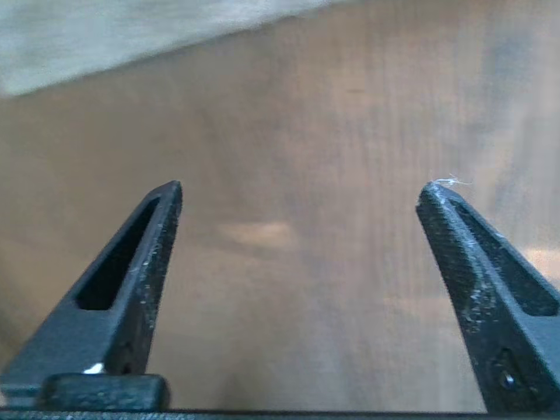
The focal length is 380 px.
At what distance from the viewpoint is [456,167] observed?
195 millimetres

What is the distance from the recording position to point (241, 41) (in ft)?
0.67

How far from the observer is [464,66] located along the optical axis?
0.17 metres

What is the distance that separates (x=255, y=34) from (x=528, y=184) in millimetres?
158

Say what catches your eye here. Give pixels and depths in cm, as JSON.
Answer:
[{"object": "rug", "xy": [102, 35], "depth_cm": 23.5}]

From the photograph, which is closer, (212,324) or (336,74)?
(336,74)

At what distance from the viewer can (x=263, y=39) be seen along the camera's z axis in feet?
0.66

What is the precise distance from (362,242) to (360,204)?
0.095 feet

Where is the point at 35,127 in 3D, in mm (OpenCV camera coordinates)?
(-219, -74, 329)

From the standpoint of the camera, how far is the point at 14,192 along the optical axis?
1.339ft

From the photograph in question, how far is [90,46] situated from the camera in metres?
0.25

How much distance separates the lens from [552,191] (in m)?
0.18

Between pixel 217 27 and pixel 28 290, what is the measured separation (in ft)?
1.75

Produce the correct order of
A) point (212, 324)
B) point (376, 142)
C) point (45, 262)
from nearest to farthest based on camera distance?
1. point (376, 142)
2. point (212, 324)
3. point (45, 262)

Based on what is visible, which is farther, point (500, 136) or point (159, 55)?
point (159, 55)

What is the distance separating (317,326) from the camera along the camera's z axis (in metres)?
0.31

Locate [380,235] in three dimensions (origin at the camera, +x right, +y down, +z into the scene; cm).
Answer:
(6.3, 1.7, 23.7)

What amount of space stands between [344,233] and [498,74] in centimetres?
12.4
